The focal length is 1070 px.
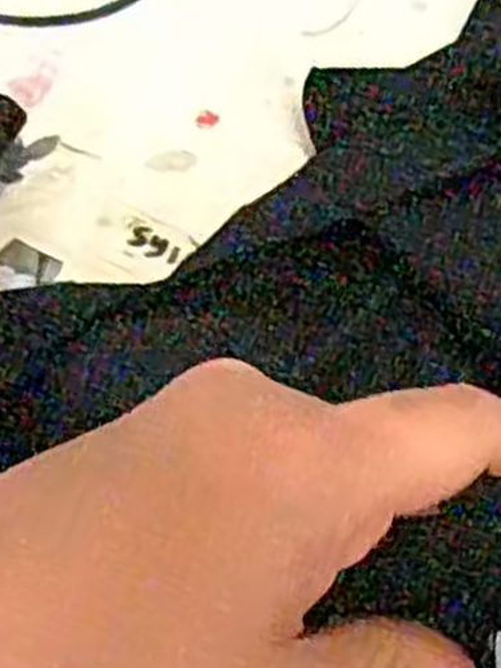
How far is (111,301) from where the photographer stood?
34.7cm

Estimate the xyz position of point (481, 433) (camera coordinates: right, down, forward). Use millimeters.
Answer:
(43, 19, 196)

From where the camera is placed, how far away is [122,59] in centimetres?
42.7

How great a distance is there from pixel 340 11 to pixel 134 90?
0.296 ft

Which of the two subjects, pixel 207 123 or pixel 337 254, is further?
pixel 207 123

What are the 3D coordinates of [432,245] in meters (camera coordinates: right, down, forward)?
(0.063, -0.031, 0.371)

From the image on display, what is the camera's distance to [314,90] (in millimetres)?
384

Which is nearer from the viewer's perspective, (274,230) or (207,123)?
(274,230)

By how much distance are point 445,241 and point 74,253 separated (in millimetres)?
130

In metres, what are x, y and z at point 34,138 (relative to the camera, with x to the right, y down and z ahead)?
(-0.080, -0.072, 0.408)

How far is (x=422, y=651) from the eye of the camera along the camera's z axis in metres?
0.209

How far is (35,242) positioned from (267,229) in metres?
0.086

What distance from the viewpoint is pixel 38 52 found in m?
0.432

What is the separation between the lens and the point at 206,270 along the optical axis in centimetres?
35.0

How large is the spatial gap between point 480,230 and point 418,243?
2.4cm

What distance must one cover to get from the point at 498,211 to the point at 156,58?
0.148 m

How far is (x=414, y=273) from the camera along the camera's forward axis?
36.7cm

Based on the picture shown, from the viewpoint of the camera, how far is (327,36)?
0.428m

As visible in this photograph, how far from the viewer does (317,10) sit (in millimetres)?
435

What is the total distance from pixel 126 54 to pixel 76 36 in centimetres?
2.3
